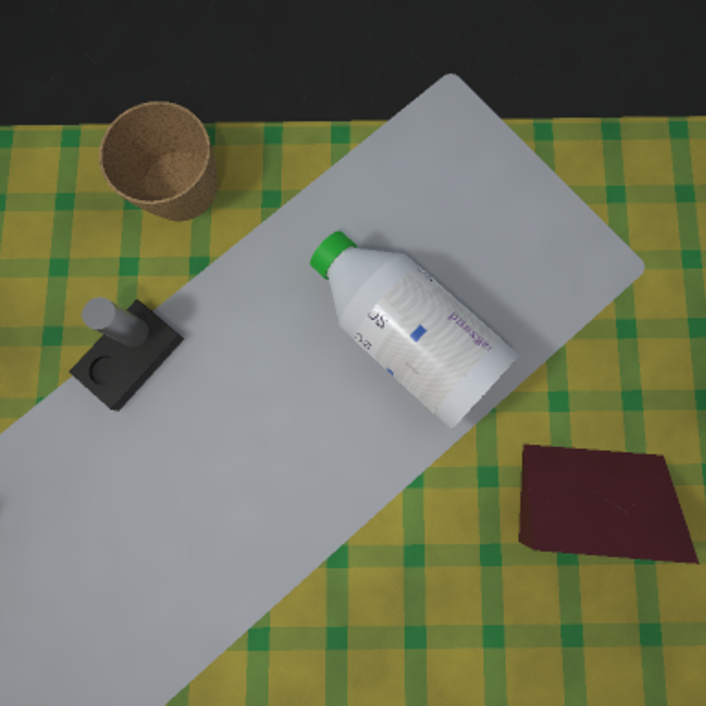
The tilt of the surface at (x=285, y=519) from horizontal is 0°.
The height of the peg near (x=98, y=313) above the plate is 0.05 meters.
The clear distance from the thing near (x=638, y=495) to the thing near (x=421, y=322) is 0.04 meters.
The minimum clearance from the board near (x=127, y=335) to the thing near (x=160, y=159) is 0.06 meters.
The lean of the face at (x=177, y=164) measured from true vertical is 90°.
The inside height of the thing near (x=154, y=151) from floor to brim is 0.05 meters.
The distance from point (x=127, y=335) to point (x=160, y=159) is 0.14 meters.
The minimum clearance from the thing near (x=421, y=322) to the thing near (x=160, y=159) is 0.09 meters.
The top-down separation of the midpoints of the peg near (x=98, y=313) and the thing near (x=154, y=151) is 0.11 meters.
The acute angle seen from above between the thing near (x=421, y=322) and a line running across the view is 44°.
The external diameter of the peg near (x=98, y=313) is 0.02 meters.
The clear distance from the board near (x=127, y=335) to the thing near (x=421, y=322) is 0.10 meters.
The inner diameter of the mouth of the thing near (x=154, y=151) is 0.07 meters.
